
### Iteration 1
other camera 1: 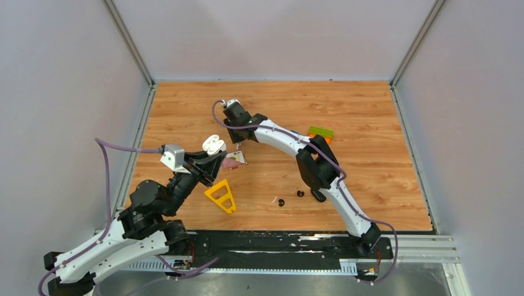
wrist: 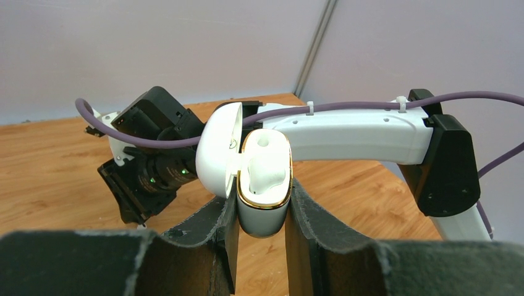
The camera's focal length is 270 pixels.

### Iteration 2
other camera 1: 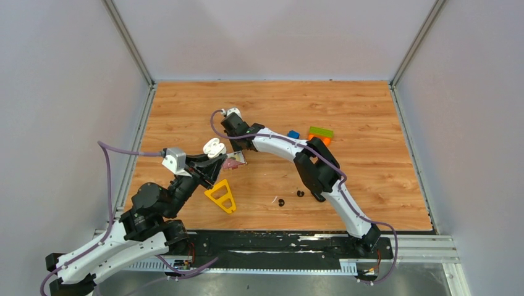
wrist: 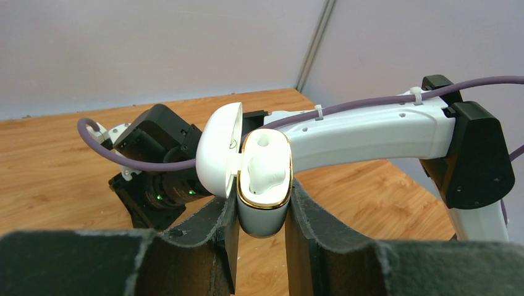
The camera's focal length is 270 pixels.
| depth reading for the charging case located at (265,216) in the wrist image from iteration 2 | 10 centimeters |
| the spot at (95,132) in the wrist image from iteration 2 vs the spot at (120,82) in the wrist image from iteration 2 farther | the spot at (120,82) in the wrist image from iteration 2 |
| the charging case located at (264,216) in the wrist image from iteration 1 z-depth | 10 centimeters |
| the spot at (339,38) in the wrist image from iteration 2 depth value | 91 centimeters |
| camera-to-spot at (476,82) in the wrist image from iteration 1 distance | 65 centimeters |
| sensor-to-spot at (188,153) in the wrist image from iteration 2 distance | 28 centimeters |
